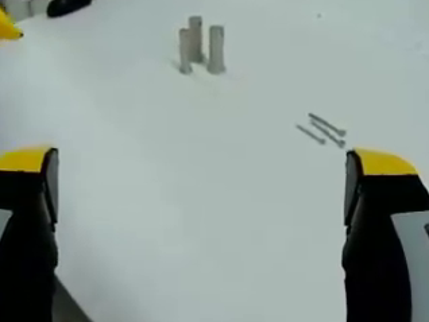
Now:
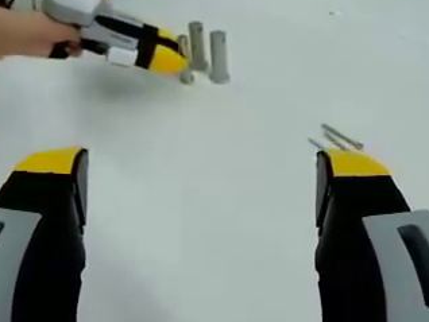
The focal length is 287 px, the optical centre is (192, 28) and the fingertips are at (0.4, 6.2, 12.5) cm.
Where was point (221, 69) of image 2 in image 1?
[219, 61]
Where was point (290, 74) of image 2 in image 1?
[281, 69]
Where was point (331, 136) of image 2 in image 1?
[317, 124]
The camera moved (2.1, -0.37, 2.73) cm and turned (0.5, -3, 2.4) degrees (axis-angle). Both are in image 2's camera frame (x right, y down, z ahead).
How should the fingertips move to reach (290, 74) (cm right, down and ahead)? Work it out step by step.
Match in image 1: (281, 69)
Lens distortion: too large to triangulate
Depth by eye: about 35.0 cm
Right of the camera: about 12.7 cm
Down from the camera: about 6.0 cm
From the fingertips = (right, down, depth) - fingertips = (12.7, 6.0, 35.0) - (0.4, 6.2, 12.5) = (12.3, -0.2, 22.5) cm
Between the fingers? no
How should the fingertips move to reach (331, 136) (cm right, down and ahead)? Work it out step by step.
Match in image 1: (317, 124)
Lens distortion: too large to triangulate
Depth by eye: about 24.8 cm
Right of the camera: about 13.9 cm
Down from the camera: about 10.9 cm
From the fingertips = (right, down, depth) - fingertips = (13.9, 10.9, 24.8) - (0.4, 6.2, 12.5) = (13.5, 4.7, 12.3) cm
Between the fingers? no
